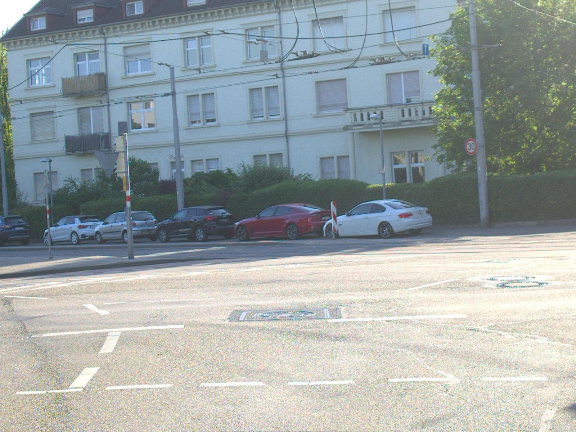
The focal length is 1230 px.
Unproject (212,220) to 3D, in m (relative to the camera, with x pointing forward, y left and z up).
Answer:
(52.94, 3.22, -0.18)

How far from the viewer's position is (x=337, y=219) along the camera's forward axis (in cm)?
4704

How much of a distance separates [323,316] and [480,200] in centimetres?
3260

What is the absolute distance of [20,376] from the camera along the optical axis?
1033 cm

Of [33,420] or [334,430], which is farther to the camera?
[33,420]

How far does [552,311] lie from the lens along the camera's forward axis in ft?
45.3

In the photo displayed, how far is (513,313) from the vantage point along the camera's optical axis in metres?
13.7

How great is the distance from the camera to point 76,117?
79566 millimetres

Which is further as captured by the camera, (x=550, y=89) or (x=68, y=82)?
(x=68, y=82)

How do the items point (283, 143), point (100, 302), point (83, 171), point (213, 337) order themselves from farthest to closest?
point (83, 171)
point (283, 143)
point (100, 302)
point (213, 337)

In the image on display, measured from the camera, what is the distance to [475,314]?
13.6 m

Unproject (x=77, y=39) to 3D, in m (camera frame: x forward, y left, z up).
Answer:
(79.28, 13.54, 11.34)

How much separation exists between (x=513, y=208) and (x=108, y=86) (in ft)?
126

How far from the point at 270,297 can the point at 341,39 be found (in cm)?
5497

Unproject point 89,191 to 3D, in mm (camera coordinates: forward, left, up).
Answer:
(69116, 11136, 1383)

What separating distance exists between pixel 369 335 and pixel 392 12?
57886mm

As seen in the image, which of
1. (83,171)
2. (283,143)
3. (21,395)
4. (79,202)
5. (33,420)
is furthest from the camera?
(83,171)

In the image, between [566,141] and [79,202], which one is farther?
[79,202]

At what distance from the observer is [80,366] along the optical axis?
10707 millimetres

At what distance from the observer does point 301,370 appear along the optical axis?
10.1m

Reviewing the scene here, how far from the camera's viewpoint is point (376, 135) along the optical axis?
227 feet

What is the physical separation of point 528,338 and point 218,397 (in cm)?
398

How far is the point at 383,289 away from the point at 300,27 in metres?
55.6
